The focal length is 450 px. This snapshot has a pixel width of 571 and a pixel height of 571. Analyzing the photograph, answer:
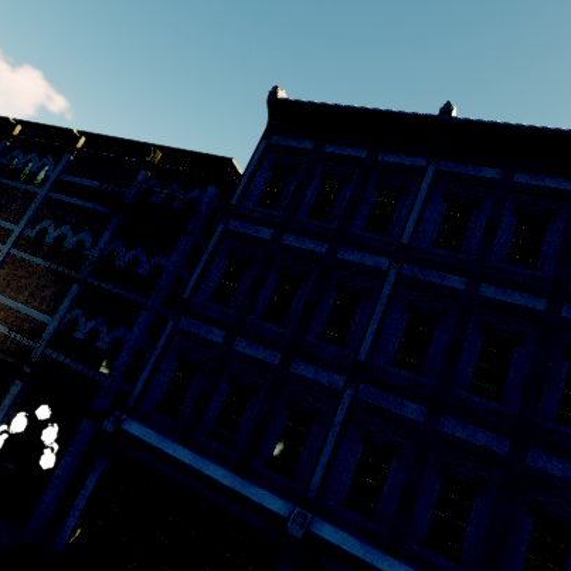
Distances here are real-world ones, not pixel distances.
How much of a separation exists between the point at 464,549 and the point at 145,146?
593 inches

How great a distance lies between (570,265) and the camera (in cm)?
945

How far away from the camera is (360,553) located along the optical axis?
28.0ft

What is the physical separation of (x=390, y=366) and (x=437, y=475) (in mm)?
2279

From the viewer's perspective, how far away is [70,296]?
48.1ft

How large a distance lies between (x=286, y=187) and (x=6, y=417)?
10.7 meters

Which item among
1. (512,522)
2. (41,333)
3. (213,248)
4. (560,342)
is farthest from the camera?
(41,333)

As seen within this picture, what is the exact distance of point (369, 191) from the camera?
11.9 metres

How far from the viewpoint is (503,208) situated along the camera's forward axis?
10.4 m

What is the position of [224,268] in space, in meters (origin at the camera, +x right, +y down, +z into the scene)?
(-1.64, -0.48, 12.31)

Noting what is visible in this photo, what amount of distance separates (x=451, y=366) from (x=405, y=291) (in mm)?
2010

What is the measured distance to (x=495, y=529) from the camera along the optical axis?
8.15 meters

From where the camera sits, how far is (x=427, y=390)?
377 inches

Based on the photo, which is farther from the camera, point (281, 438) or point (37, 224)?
point (37, 224)

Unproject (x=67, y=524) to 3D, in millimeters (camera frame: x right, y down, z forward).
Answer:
(-5025, 5507, 10742)

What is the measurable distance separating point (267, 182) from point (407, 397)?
709 centimetres

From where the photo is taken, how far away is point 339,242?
11341mm

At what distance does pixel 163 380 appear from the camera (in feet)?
38.0

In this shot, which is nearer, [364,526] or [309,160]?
[364,526]

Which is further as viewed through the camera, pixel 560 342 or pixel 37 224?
pixel 37 224

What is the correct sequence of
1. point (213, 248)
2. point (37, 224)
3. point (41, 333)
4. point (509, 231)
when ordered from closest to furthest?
point (509, 231)
point (213, 248)
point (41, 333)
point (37, 224)

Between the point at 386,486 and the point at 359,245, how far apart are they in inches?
212

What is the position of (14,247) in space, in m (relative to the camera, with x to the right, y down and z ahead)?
(-9.84, -1.42, 16.63)
